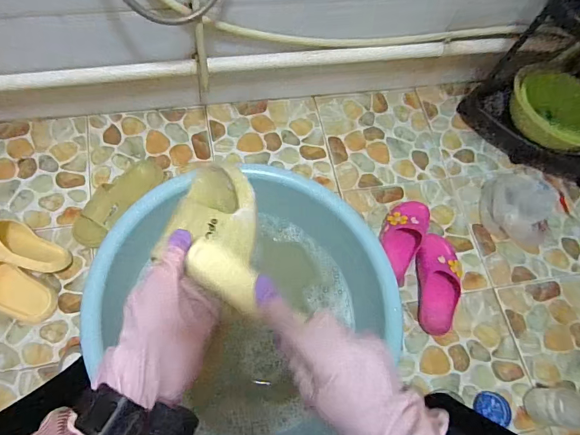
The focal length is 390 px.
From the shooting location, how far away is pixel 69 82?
2.871 feet

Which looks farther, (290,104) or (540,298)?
(290,104)

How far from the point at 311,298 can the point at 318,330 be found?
12.46 inches

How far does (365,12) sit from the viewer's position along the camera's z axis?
1.183m

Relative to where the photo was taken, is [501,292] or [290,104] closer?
[501,292]

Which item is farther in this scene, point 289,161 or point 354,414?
point 289,161

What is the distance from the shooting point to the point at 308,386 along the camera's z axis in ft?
1.114

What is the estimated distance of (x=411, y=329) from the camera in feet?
2.864

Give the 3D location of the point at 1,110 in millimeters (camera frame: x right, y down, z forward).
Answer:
(-709, -262, 917)

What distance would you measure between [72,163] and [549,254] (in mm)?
1187

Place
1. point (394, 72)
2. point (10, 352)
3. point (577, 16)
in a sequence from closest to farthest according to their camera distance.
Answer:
point (10, 352) → point (577, 16) → point (394, 72)

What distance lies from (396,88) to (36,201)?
1.008m

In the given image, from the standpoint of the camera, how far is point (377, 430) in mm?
315

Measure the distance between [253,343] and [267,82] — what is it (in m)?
0.813

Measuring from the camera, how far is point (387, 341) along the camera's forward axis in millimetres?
556

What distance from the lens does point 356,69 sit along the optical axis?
1.166 meters

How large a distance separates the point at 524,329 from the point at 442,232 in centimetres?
27.5

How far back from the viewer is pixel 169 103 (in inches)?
40.23

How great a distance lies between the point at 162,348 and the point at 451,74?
111.7cm

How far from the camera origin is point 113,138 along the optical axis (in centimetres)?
97.2

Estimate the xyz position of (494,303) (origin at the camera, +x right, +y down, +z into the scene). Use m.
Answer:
(0.467, 0.200, 0.925)

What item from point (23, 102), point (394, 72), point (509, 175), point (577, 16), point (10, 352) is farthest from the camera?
point (394, 72)

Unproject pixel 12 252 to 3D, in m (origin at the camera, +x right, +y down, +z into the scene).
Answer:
(-0.575, 0.072, 0.756)
